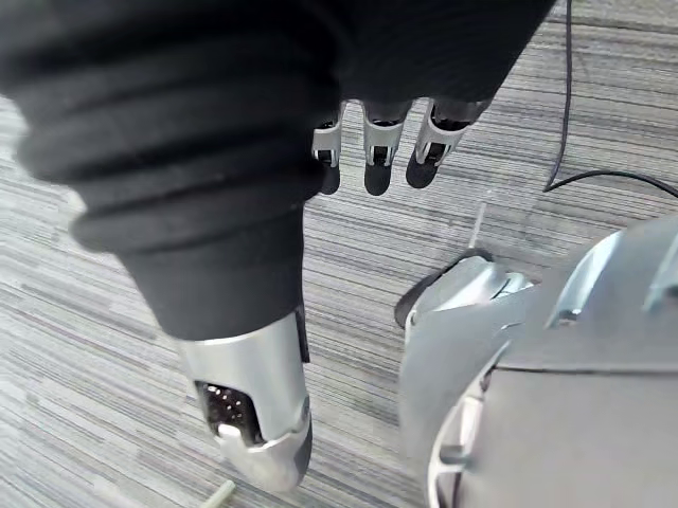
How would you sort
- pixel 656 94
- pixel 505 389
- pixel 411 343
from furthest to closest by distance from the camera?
pixel 656 94 → pixel 411 343 → pixel 505 389

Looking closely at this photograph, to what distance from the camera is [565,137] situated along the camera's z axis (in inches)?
21.25

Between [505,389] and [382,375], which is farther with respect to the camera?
[382,375]

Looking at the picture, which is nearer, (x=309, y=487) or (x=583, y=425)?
(x=583, y=425)

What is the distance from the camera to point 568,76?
54.4 cm

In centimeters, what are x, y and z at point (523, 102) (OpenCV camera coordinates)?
(33.8, -28.4, 56.2)

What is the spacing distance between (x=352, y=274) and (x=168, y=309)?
0.572 m

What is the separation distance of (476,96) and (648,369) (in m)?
0.072

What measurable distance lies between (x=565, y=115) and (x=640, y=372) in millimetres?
636

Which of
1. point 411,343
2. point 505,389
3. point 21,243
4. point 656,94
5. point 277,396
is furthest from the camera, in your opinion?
point 21,243

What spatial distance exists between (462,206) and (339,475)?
1.799ft

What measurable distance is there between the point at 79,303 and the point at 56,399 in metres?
0.255

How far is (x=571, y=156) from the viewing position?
1.756ft

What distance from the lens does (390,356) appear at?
23.49 inches

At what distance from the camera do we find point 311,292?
648mm

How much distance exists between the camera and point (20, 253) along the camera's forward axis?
87.5 cm

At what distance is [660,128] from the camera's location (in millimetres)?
498

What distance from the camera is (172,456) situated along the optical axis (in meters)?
0.714

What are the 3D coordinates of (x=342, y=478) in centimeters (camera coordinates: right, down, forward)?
(2.4, 40.1, 60.4)

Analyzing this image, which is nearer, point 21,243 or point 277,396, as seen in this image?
point 277,396

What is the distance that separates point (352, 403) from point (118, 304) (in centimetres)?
60.1

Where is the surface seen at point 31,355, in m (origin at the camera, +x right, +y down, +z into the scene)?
(-0.786, 0.238, 0.844)

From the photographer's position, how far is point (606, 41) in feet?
1.730
